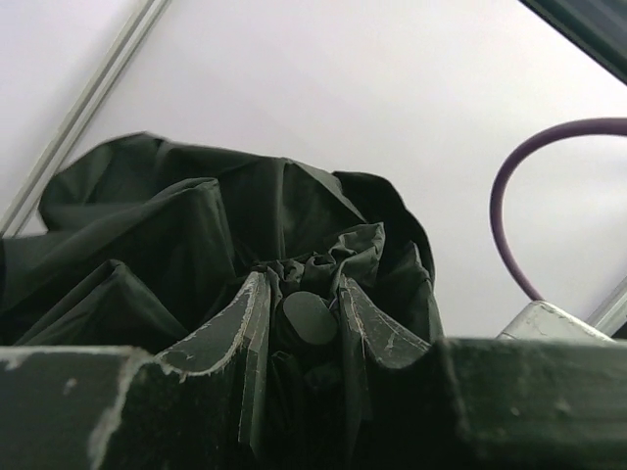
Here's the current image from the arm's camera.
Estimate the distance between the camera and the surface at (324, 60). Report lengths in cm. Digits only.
68.9
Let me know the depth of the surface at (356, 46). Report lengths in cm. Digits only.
68.5
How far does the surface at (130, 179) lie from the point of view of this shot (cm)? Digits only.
21.5
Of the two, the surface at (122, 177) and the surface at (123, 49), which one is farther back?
surface at (123, 49)
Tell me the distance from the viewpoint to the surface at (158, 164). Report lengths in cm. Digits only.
21.4
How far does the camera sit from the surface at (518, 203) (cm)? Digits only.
70.5
